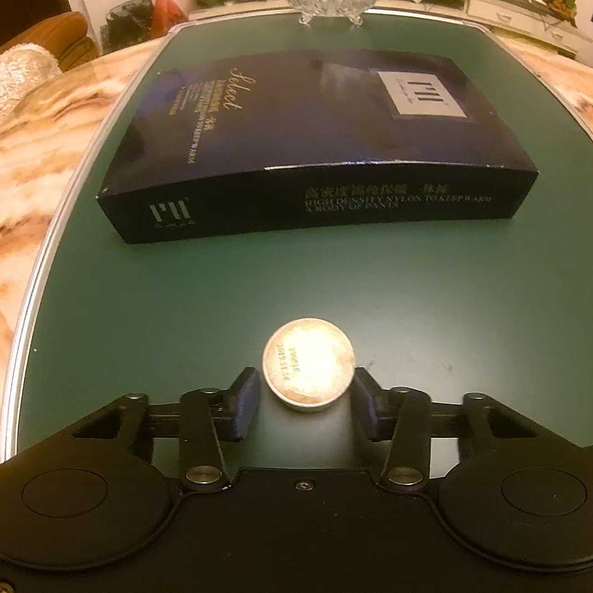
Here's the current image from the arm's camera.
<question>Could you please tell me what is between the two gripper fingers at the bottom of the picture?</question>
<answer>It is a small, round, whitish object with printed text on its top.</answer>
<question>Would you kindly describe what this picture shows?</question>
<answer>A black two-fingered gripper is positioned around a small round pale object on a green tabletop, with a flat dark packaging box lying behind it and a glass dish at the far end.</answer>
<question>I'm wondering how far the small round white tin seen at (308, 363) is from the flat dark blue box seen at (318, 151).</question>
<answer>Approximately 11.2 centimetres.</answer>
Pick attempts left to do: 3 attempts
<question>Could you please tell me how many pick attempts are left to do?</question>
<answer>There are 3 attempts left to do.</answer>
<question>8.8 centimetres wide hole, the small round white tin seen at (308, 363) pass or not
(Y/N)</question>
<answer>Y.</answer>
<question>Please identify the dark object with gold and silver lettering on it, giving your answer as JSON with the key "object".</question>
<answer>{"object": "flat box"}</answer>
